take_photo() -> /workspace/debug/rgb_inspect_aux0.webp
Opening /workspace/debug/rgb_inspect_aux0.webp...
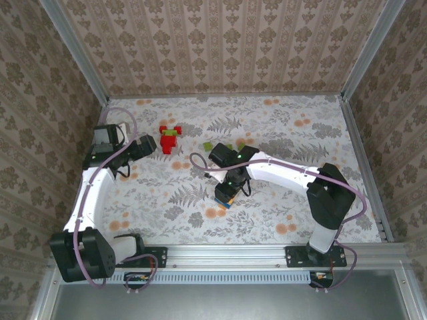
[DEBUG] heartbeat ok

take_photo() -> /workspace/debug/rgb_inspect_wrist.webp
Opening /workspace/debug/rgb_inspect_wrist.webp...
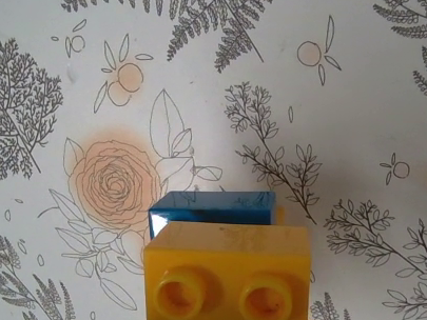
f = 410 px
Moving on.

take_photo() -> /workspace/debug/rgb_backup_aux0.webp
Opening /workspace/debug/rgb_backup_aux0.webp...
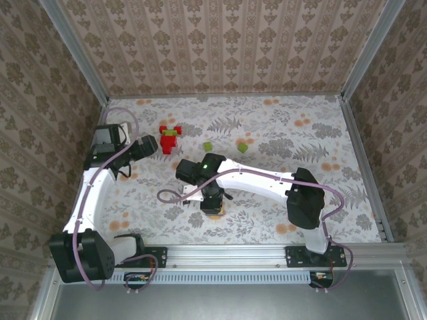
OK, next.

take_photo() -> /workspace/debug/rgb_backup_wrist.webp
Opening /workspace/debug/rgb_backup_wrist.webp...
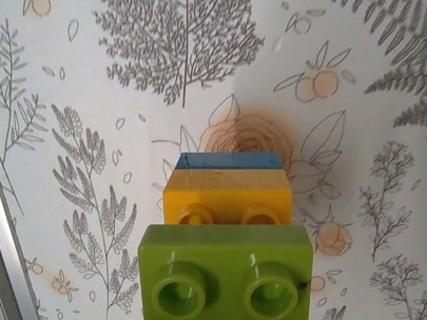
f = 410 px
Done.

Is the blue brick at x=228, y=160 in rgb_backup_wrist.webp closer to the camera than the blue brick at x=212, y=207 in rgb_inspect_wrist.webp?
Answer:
Nope
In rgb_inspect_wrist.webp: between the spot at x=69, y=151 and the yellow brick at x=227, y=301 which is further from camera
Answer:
The spot at x=69, y=151
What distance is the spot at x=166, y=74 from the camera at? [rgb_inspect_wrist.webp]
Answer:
About 15.7 cm
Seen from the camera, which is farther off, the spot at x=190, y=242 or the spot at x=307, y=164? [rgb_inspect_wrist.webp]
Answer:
The spot at x=307, y=164
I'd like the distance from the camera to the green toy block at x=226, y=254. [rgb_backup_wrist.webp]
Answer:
About 7.7 cm
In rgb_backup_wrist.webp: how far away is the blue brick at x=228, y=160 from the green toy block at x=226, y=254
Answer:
About 5.6 cm
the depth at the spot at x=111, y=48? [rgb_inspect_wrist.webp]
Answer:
About 16.0 cm
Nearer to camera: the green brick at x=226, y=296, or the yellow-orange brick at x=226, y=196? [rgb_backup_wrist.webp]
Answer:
The green brick
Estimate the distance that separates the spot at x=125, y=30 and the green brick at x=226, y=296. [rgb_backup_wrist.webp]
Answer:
About 12.1 cm
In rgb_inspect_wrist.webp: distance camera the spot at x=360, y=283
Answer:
About 15.5 cm
